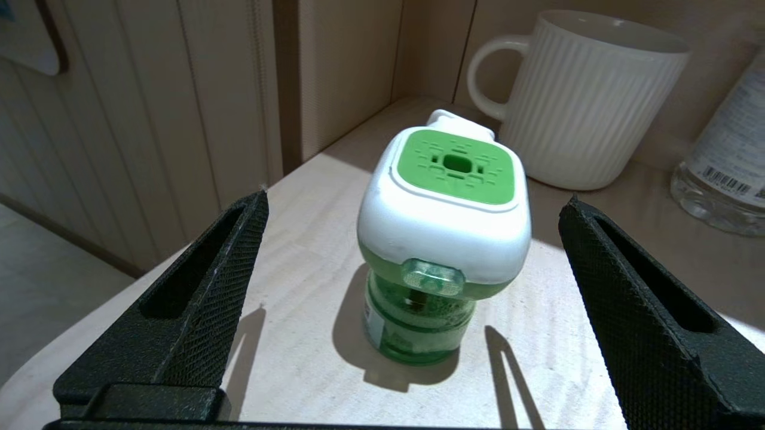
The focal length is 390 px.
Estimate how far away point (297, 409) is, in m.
0.139
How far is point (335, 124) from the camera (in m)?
0.275
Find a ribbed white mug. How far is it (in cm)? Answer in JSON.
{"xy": [604, 63], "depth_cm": 21.6}
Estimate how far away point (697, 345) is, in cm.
7.3
